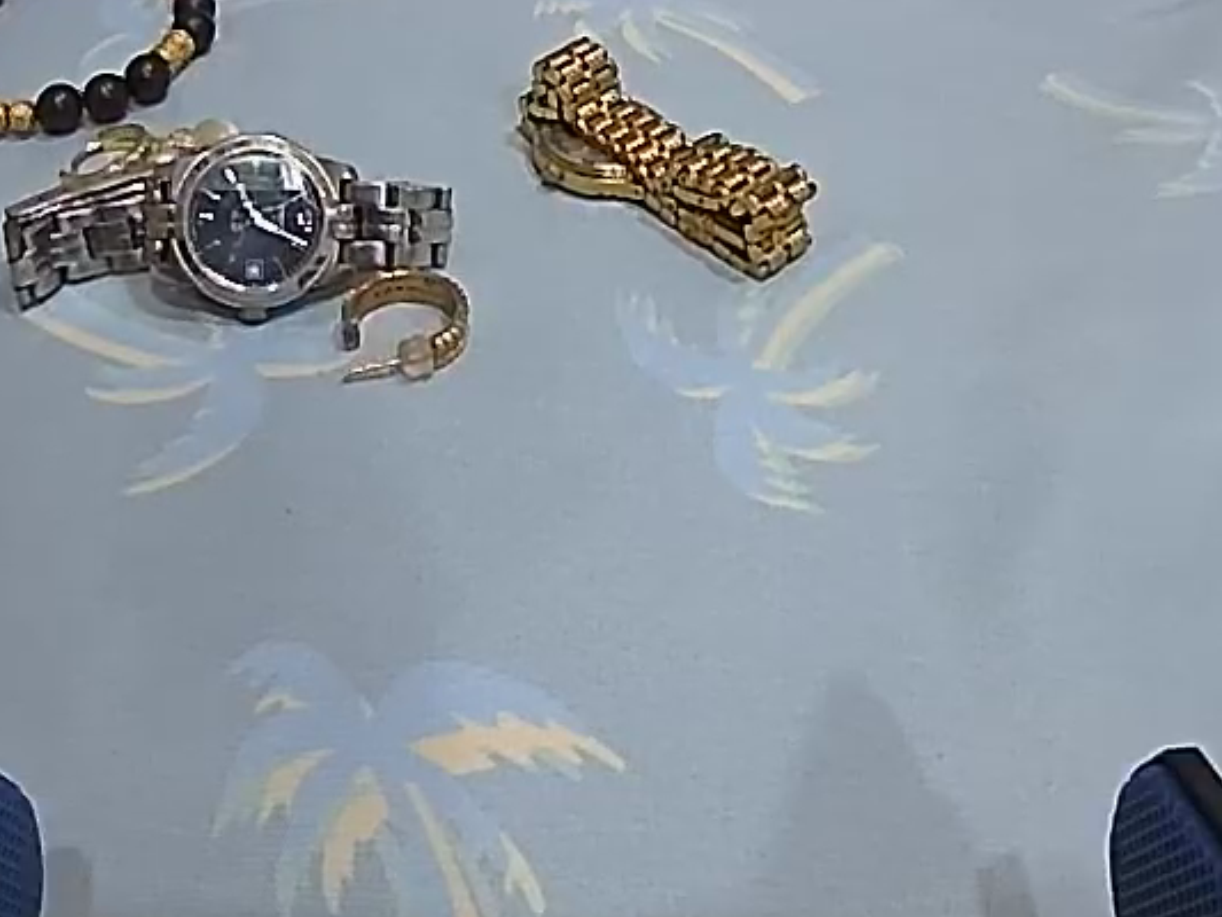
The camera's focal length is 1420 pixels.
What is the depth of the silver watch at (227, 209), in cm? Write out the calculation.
Real span: about 2.5 cm
Edges: (222, 311), (232, 130)
Span in the image = sqrt((232 - 222)^2 + (311 - 130)^2) = 181 px
Distance = focal length * real span / span in the image = 1420 * 2.5 / 181 = 19.6 cm
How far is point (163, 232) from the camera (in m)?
0.195
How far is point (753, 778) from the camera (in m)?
0.148
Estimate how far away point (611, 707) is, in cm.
15.4
